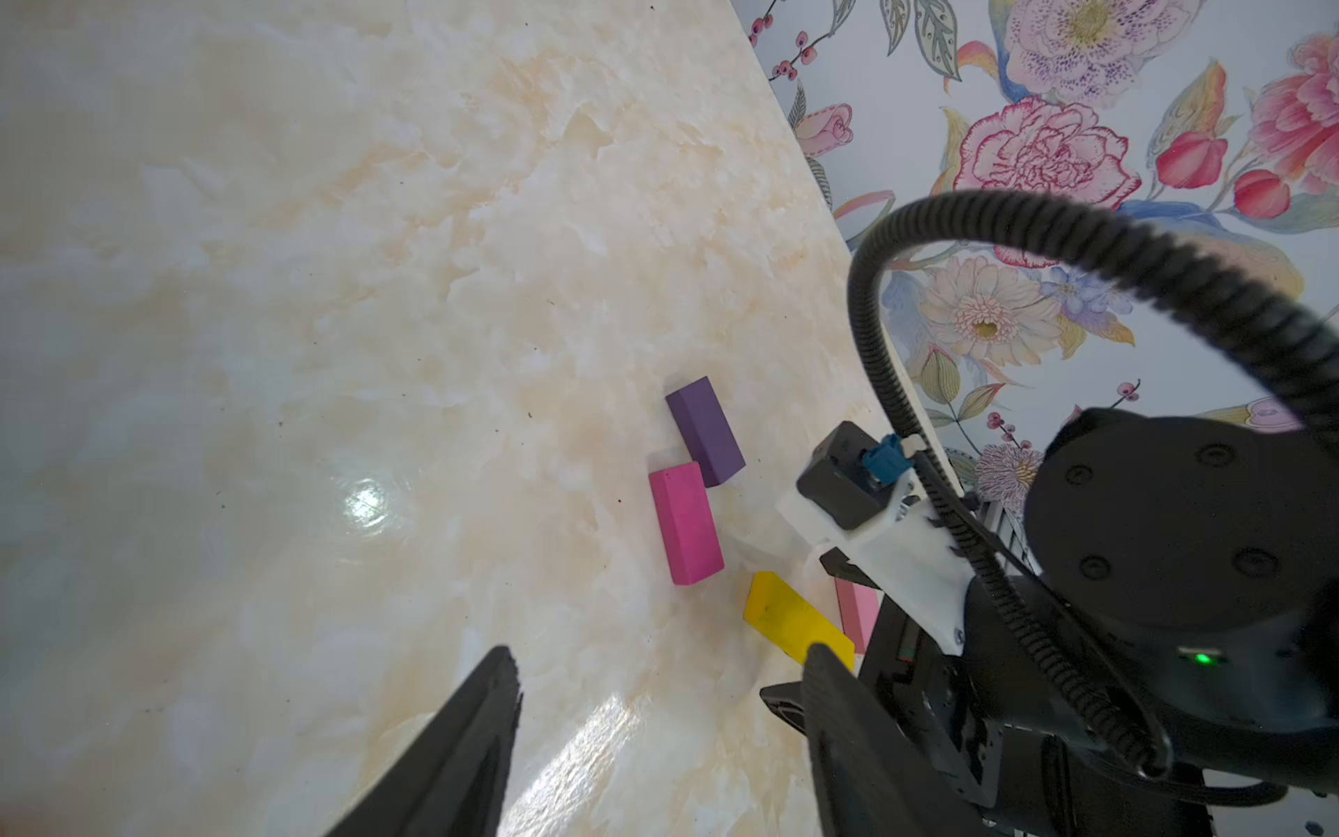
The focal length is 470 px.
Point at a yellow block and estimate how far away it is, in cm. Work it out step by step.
Position in the image: (778, 612)
Edges: (781, 648), (815, 609)
Size in pixels = sqrt((815 - 781)^2 + (648 - 609)^2) = 52 px
True size ≈ 3.4 cm
Distance from the camera = focal length * true size / size in pixels = 470 * 3.4 / 52 = 30.7 cm
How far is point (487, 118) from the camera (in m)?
0.269
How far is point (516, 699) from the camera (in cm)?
9.9
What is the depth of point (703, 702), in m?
0.254
